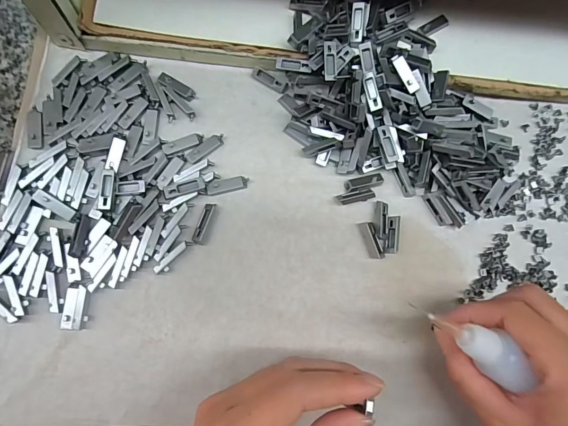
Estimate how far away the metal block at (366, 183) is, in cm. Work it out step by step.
Edges: (344, 186), (383, 178)
Physical size ≈ 2.6 cm
Apparent size = √((383 − 344)² + (186 − 178)²) = 40 px
Focal length ≈ 360 px
Depth = focal length × physical size ÷ apparent size = 360 × 2.6 ÷ 40 = 23.4 cm
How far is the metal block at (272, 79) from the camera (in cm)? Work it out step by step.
Edges: (252, 70), (287, 89)
Physical size ≈ 2.7 cm
Apparent size = √((287 − 252)² + (89 − 70)²) = 40 px
Depth = focal length × physical size ÷ apparent size = 360 × 2.7 ÷ 40 = 24.3 cm
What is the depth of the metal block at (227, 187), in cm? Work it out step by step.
Edges: (205, 190), (248, 180)
Physical size ≈ 2.8 cm
Apparent size = √((248 − 205)² + (190 − 180)²) = 44 px
Depth = focal length × physical size ÷ apparent size = 360 × 2.8 ÷ 44 = 22.9 cm
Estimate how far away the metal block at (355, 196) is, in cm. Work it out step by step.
Edges: (336, 200), (374, 192)
Physical size ≈ 2.5 cm
Apparent size = √((374 − 336)² + (200 − 192)²) = 39 px
Depth = focal length × physical size ÷ apparent size = 360 × 2.5 ÷ 39 = 23.1 cm
